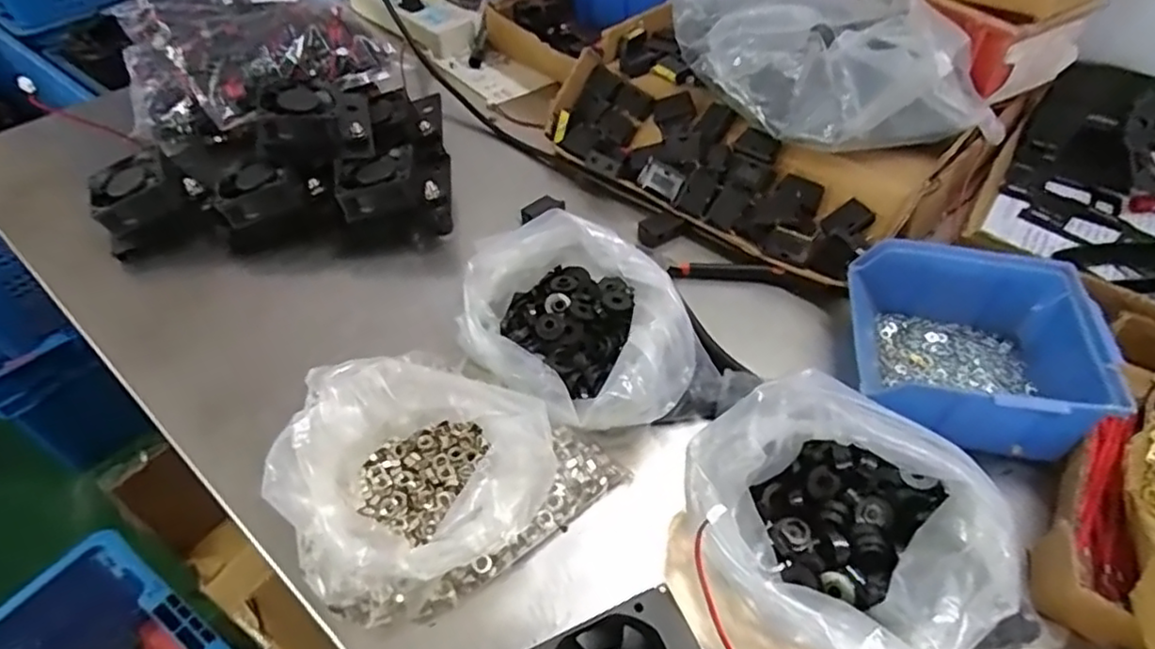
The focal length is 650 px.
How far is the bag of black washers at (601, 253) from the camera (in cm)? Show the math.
Edge pixels: (477, 246), (687, 390)
Real span ~ 15.7 cm
Apparent span = sqrt((687 - 477)**2 + (390 - 246)**2) = 255 px
Distance = focal length * real span / apparent span = 650 * 15.7 / 255 = 40.0 cm
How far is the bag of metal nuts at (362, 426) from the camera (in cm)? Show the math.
Edge pixels: (262, 483), (555, 483)
Real span ~ 15.1 cm
Apparent span = 555 - 262 = 293 px
Distance = focal length * real span / apparent span = 650 * 15.1 / 293 = 33.5 cm
